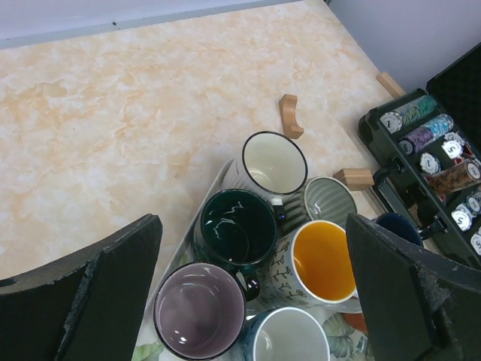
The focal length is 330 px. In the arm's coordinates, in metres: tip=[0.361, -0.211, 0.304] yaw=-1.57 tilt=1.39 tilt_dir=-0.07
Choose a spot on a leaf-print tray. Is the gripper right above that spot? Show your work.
Leaf-print tray: pixel (341, 342)
Going straight down, the gripper lands at: (171, 304)
Gap right in the picture ≈ 0.233 m
Gap up in the picture ≈ -0.035 m
Picture right, in the arm's axes = (cos(yaw), sin(yaw)) = (cos(-1.57), sin(-1.57)) = (0.001, -1.000)
Picture up, in the arm's axes = (-sin(yaw), cos(yaw)) = (1.000, 0.001)
Move = gap right × picture right + gap up × picture up = 0.233 × (0.001, -1.000) + (-0.035) × (1.000, 0.001) = (-0.035, -0.233) m
New position = tip + move = (0.361, -0.211) + (-0.035, -0.233) = (0.326, -0.444) m
Length of the move = √((-0.035)² + (-0.233)²) = 0.236 m
Lined up (within 0.02 m)? 0.236 ≥ 0.02, so no
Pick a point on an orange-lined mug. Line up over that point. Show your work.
Orange-lined mug: pixel (321, 268)
Going straight down, the gripper lands at: (171, 304)
Gap right in the picture ≈ 0.162 m
Gap up in the picture ≈ 0.040 m
Picture right, in the arm's axes = (cos(yaw), sin(yaw)) = (cos(-1.57), sin(-1.57)) = (0.001, -1.000)
Picture up, in the arm's axes = (-sin(yaw), cos(yaw)) = (1.000, 0.001)
Move = gap right × picture right + gap up × picture up = 0.162 × (0.001, -1.000) + 0.040 × (1.000, 0.001) = (0.040, -0.162) m
New position = tip + move = (0.361, -0.211) + (0.040, -0.162) = (0.401, -0.373) m
Length of the move = √(0.040² + (-0.162)²) = 0.167 m
Lined up already (within 0.02 m)? 0.167 ≥ 0.02, so no
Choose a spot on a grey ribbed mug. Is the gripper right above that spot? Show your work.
Grey ribbed mug: pixel (323, 202)
Going straight down, the gripper lands at: (171, 304)
Gap right in the picture ≈ 0.196 m
Gap up in the picture ≈ 0.146 m
Picture right, in the arm's axes = (cos(yaw), sin(yaw)) = (cos(-1.57), sin(-1.57)) = (0.001, -1.000)
Picture up, in the arm's axes = (-sin(yaw), cos(yaw)) = (1.000, 0.001)
Move = gap right × picture right + gap up × picture up = 0.196 × (0.001, -1.000) + 0.146 × (1.000, 0.001) = (0.146, -0.196) m
New position = tip + move = (0.361, -0.211) + (0.146, -0.196) = (0.507, -0.407) m
Length of the move = √(0.146² + (-0.196)²) = 0.244 m
Lined up (within 0.02 m)? 0.244 ≥ 0.02, so no
